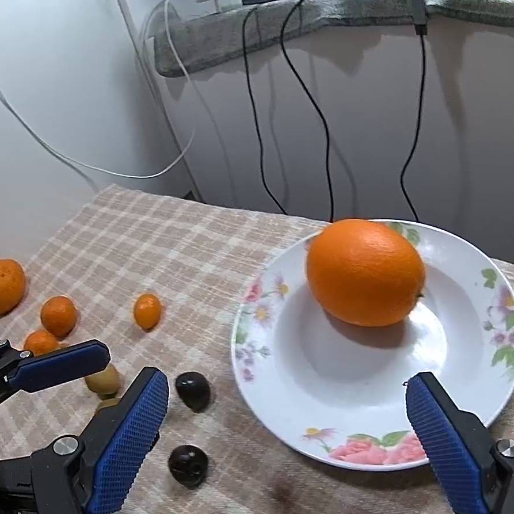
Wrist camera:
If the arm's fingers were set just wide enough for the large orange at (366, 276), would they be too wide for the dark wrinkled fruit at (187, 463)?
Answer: Yes
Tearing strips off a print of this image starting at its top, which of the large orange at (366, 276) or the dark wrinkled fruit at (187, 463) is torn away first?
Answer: The large orange
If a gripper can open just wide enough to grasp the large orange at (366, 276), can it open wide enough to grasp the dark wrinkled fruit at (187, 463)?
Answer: Yes
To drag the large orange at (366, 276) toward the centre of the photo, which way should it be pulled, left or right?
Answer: Left
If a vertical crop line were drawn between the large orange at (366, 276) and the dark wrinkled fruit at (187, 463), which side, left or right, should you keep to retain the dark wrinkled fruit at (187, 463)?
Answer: Left
